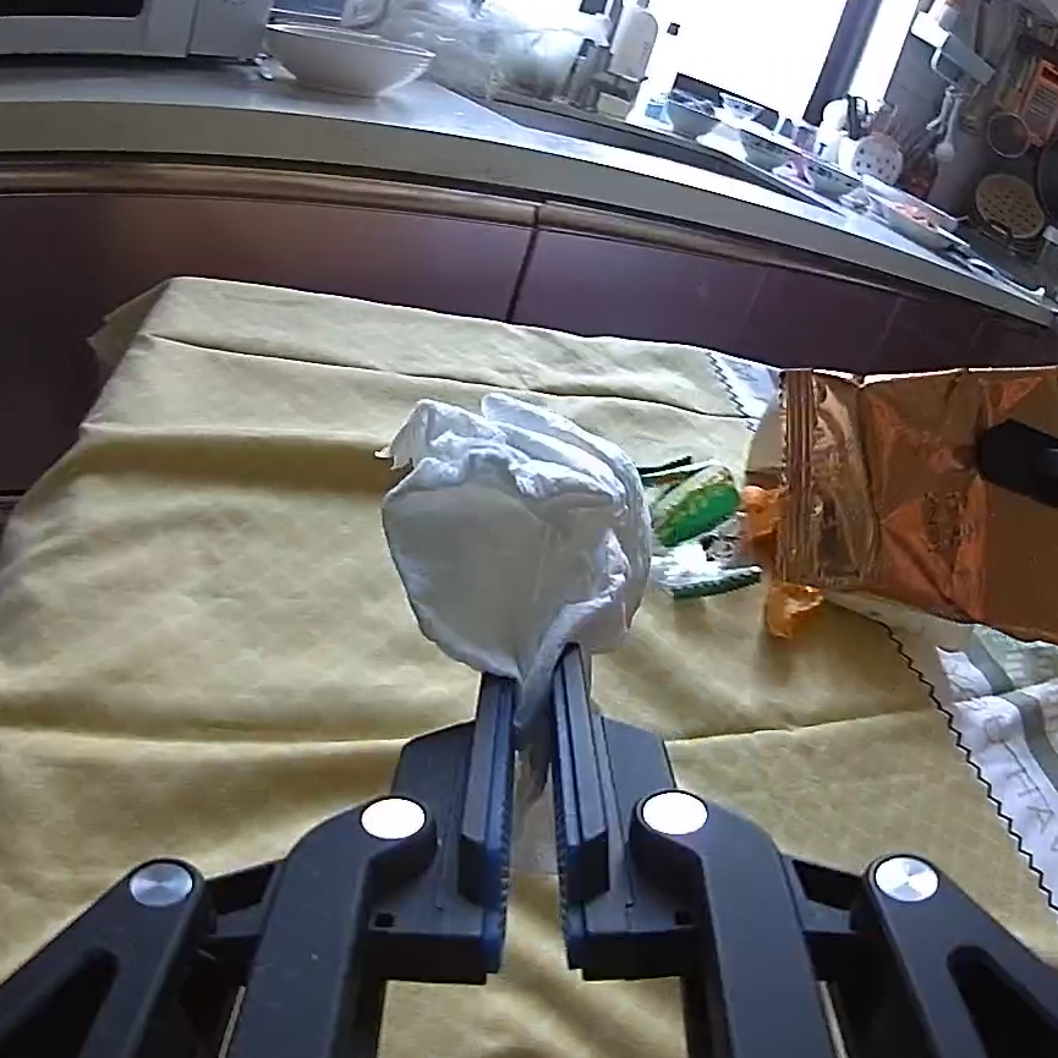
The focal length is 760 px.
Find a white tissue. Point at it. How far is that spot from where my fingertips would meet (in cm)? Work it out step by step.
Where the fingertips would meet: at (523, 675), depth: about 13.1 cm
White tissue: at (520, 533), depth: about 12.3 cm
Forward = object depth - fingertip depth = 12.3 - 13.1 = -0.8 cm
Right of the fingertips: about -0.1 cm
Down from the fingertips: about -2.6 cm
Straight-line distance = sqrt(forward^2 + right^2 + down^2) = sqrt((-0.8)^2 + (-0.1)^2 + (-2.6)^2) = 2.7 cm
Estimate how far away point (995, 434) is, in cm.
19.1
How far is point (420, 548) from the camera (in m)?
0.12
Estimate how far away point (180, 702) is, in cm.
19.7
